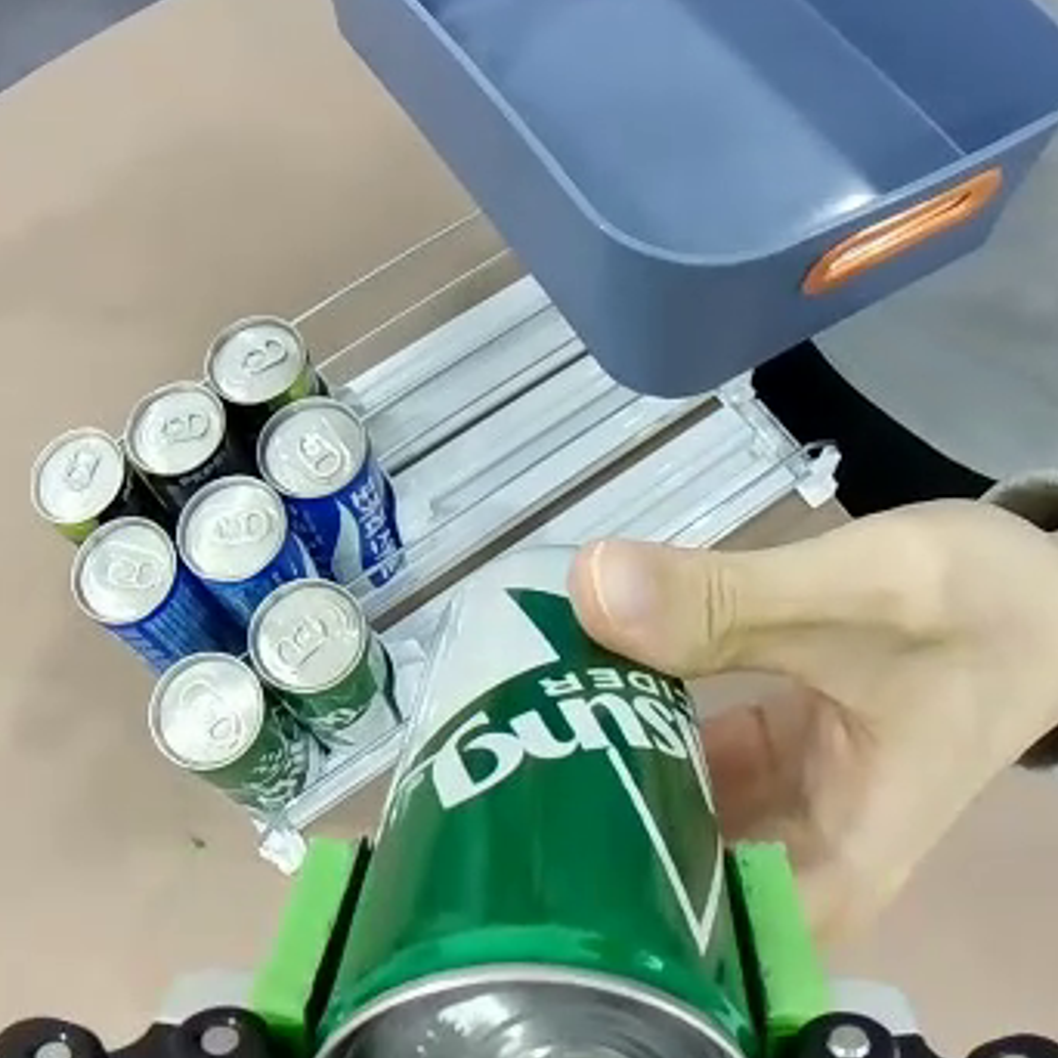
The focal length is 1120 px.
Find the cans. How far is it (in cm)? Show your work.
Position in the image: (233, 570)
Edge pixels: (198, 577), (286, 515)
Size in pixels = √((286 - 198)² + (577 - 515)²) = 108 px
True size ≈ 4.9 cm
Depth = focal length · true size / size in pixels = 1120 · 4.9 / 108 = 50.8 cm
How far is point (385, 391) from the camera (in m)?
0.665
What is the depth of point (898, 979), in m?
0.543
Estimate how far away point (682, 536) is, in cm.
62.3
